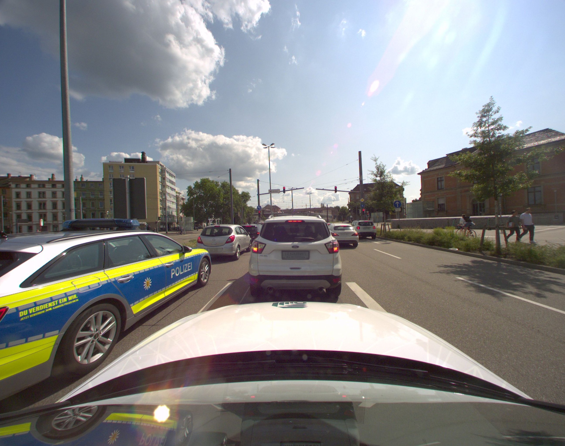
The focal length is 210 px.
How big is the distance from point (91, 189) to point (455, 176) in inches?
3572

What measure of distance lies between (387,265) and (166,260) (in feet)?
22.3

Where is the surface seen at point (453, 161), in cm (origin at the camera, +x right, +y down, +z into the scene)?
(735, -264, 930)

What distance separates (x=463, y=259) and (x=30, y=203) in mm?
101189

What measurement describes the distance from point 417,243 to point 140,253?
14114mm

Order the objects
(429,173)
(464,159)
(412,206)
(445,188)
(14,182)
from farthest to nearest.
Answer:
(14,182) → (429,173) → (445,188) → (412,206) → (464,159)

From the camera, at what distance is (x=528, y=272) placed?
6.01 meters

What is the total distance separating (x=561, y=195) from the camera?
2845cm

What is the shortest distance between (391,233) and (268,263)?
53.6ft

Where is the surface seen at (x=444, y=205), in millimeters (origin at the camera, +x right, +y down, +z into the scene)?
(31320, -3170, 41981)

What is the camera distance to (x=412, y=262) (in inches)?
303

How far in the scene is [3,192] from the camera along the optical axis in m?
62.6

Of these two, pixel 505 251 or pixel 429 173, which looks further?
pixel 429 173

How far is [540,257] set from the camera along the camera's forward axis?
268 inches

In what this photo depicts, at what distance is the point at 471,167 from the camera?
907cm

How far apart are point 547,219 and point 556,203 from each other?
2.13 metres

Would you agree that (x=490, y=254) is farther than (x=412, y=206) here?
No

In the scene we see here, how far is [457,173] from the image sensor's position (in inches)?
376

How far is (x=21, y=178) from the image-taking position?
67532 mm

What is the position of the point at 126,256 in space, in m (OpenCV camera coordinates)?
(-2.60, 0.56, 3.44)

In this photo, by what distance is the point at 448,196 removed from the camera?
134 ft

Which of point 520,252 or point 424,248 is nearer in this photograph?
point 520,252

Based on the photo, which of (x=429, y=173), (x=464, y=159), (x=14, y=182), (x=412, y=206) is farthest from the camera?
(x=14, y=182)
